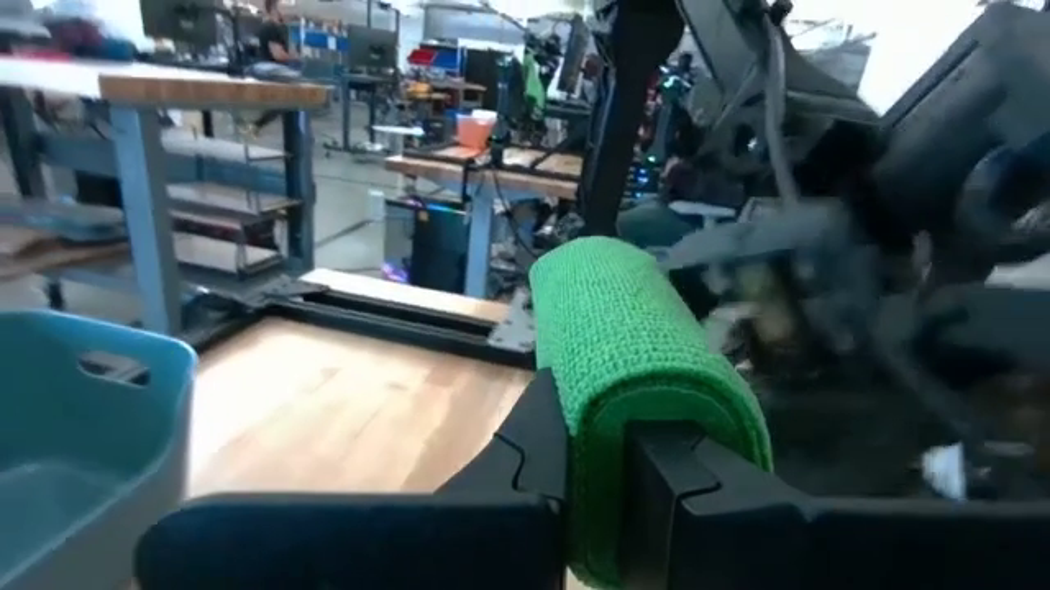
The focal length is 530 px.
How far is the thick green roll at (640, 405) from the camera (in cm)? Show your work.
Actual span ≈ 3.1 cm
Opposite edges: (565, 418), (748, 388)
Span in the image = √((748 − 565)² + (418 − 388)²) = 185 px
Distance = focal length × actual span ÷ span in the image = 530 × 3.1 ÷ 185 = 8.9 cm
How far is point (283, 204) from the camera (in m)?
1.717
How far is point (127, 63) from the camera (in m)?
1.808
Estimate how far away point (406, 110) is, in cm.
514.2
